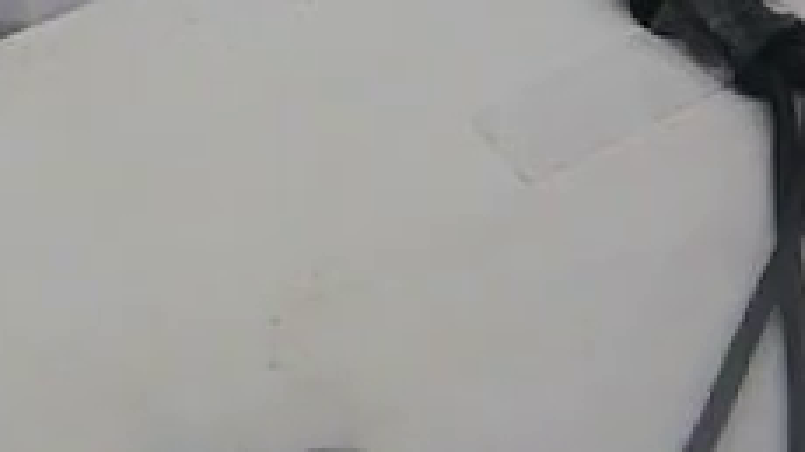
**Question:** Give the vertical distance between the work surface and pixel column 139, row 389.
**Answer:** Pixel column 139, row 389 is 0 in above the work surface.

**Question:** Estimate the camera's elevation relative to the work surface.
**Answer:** The camera is 15 in above the work surface.

